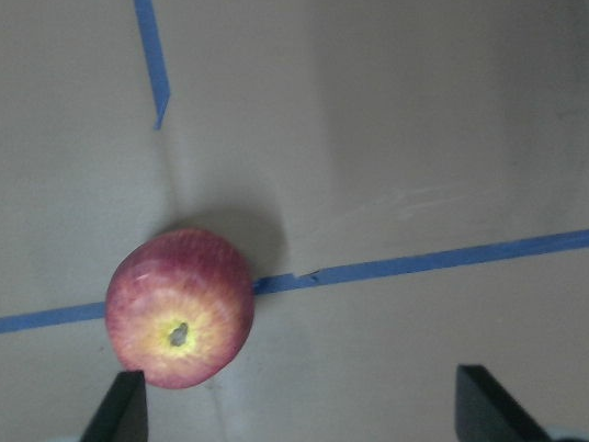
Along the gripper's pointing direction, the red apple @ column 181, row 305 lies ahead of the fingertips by 3.1 in.
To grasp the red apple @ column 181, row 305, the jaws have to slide left.
